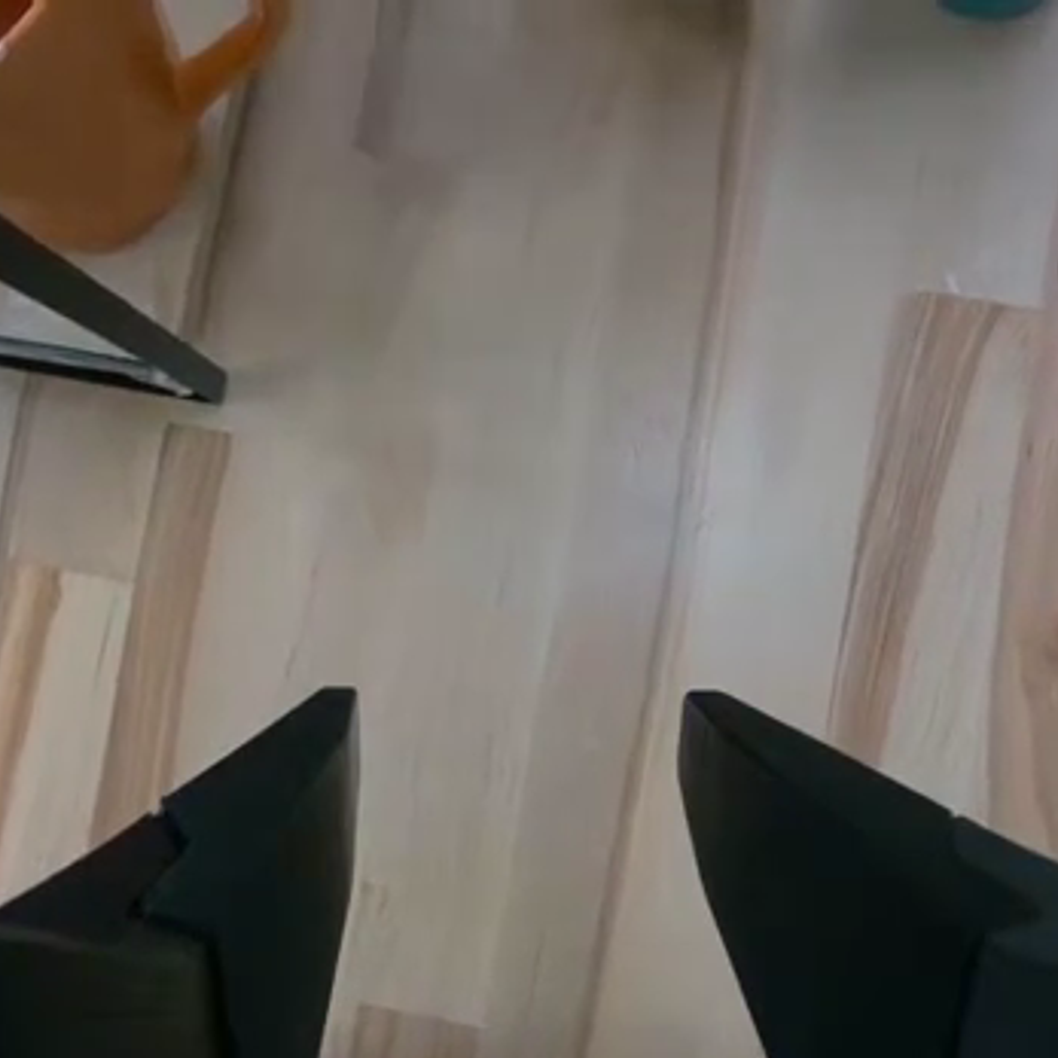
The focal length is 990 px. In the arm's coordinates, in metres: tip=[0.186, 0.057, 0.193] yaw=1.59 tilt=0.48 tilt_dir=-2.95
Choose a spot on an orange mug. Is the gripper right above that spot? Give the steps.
Orange mug: at (35, 92)
Where the gripper would land: (525, 697)
Gap right in the image ≈ -0.094 m
Gap up in the image ≈ 0.121 m
Image right, in the arm's axes = (cos(yaw), sin(yaw)) = (cos(1.59), sin(1.59)) = (-0.019, 1.000)
Image up, in the arm's axes = (-sin(yaw), cos(yaw)) = (-1.000, -0.019)
Move = gap right · image right + gap up · image up = -0.094 · (-0.019, 1.000) + 0.121 · (-1.000, -0.019) = (-0.119, -0.096) m
Goal = tip + move = (0.186, 0.057) + (-0.119, -0.096) = (0.067, -0.039) m
Distance to move = √((-0.119)² + (-0.096)²) = 0.153 m
Lined up (within 0.02 m)? 0.153 ≥ 0.02, so no
